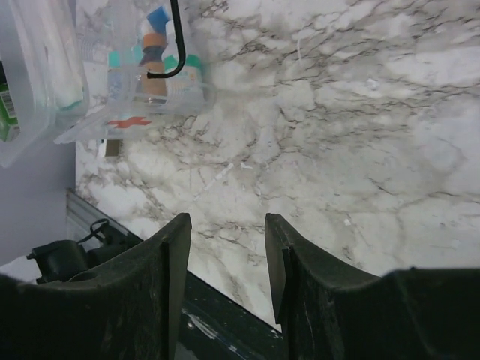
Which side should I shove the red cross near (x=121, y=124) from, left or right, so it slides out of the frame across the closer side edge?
right
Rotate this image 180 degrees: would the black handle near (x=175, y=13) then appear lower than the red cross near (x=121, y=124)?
yes
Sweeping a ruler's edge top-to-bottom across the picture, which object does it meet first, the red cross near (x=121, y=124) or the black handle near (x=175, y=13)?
the black handle
